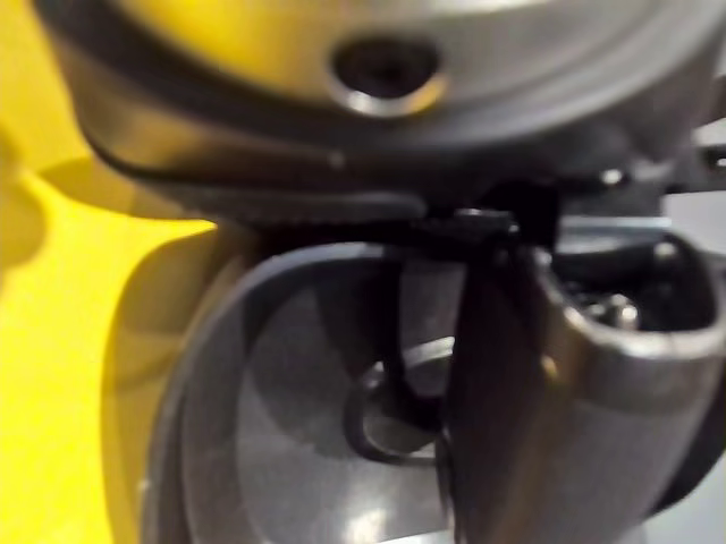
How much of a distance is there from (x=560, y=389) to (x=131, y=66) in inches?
2.73

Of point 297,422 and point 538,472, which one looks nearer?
point 538,472

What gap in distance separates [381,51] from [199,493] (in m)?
0.097

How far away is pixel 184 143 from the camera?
5.0 cm

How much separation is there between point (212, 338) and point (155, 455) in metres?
0.024

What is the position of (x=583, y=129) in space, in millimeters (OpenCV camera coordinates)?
(30, -23, 49)

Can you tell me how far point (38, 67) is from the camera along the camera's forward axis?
0.110 m

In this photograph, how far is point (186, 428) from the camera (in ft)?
0.236

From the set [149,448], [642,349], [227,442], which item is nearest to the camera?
[642,349]

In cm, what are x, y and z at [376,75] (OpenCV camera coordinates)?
(0.0, -2.9, 4.5)

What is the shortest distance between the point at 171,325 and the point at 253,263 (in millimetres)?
25

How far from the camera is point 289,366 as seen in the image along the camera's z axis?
90mm

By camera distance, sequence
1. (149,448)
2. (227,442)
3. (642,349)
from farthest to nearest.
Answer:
(227,442) > (149,448) > (642,349)

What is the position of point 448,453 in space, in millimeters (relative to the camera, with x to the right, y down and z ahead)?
(18, 41, 85)

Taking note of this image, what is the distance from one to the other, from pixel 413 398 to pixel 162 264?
75mm

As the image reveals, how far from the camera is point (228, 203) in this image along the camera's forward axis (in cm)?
6.1

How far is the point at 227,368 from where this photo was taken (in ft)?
0.257

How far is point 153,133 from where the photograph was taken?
4.7cm

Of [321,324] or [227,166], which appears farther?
[321,324]

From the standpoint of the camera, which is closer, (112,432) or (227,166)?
(227,166)

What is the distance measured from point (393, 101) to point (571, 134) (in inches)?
1.04

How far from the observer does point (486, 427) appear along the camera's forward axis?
0.212 feet

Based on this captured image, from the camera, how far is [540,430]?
0.049 m
